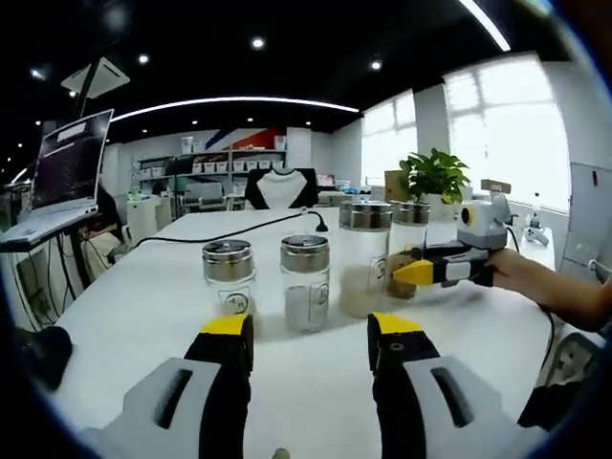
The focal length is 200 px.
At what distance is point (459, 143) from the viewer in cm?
196.5

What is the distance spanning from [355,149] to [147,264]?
15.951 feet

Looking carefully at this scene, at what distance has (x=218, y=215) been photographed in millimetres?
899

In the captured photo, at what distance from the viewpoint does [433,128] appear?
2294 mm

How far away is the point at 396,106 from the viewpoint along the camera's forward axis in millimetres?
3007

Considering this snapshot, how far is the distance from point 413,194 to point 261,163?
4.58 metres

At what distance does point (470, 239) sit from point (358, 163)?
15.104ft

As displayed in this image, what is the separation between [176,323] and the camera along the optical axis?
0.16m

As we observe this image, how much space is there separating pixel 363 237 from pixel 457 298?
7.10 inches

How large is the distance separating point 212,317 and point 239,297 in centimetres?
7.6

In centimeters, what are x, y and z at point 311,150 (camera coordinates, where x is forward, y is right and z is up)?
(527.8, -3.3, 211.7)

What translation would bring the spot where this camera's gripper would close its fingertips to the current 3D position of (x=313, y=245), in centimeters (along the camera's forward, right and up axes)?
(4.7, 0.3, 3.5)

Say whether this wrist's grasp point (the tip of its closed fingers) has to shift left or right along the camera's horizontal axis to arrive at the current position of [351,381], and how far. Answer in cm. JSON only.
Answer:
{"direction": "right", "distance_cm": 3.2}

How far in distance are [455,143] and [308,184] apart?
2261 mm

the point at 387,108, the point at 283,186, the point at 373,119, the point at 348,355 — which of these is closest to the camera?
the point at 348,355

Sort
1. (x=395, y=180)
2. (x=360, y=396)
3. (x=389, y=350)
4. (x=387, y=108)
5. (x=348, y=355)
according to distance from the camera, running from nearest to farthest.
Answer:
(x=389, y=350) → (x=360, y=396) → (x=348, y=355) → (x=395, y=180) → (x=387, y=108)

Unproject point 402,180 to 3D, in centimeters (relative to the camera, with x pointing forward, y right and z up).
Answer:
(99.3, 48.5, 25.5)

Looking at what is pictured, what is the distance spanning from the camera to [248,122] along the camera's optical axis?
4.71 meters

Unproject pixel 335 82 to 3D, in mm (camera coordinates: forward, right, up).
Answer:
(3130, 437, 2783)

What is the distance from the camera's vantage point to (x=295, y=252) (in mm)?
166

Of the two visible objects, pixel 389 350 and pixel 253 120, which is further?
pixel 253 120

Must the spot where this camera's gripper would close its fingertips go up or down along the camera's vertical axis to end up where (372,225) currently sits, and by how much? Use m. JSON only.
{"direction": "up", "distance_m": 0.052}

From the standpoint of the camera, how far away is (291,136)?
16.673 feet

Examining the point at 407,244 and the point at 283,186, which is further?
the point at 283,186

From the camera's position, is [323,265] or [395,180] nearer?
[323,265]

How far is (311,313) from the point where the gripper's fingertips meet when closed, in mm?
58

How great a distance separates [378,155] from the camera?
3772mm
